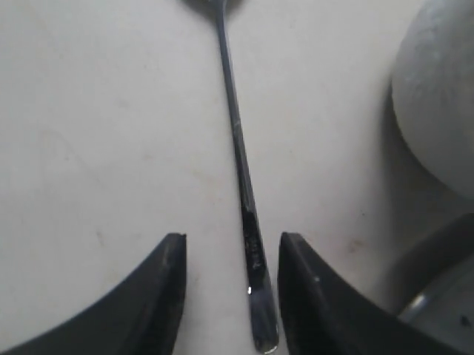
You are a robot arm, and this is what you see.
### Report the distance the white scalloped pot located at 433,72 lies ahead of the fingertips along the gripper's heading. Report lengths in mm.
approximately 9 mm

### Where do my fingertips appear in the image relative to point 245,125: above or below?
below

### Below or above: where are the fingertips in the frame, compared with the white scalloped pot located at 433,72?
below

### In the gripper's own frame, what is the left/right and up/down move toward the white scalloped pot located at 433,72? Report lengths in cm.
right: 5.9 cm, up: 5.9 cm

